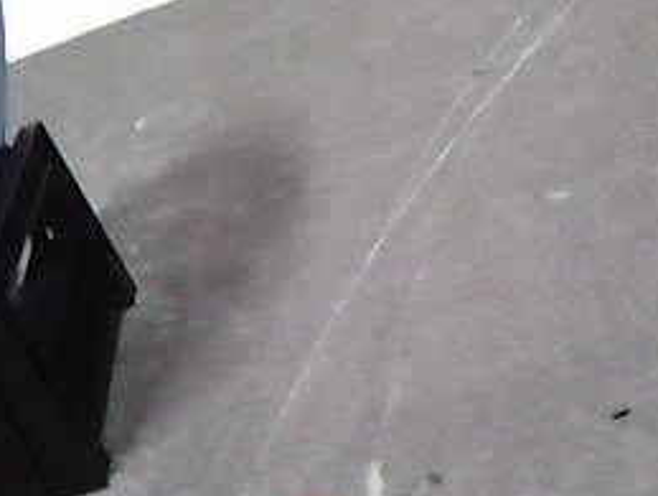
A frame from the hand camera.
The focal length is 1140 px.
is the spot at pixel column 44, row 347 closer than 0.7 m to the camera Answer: yes
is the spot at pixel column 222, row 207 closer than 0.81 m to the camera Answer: yes
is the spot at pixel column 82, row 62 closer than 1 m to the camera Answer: yes
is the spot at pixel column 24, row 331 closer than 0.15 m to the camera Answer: no
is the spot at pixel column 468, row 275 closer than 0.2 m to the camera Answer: no
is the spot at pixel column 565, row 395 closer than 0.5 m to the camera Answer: yes
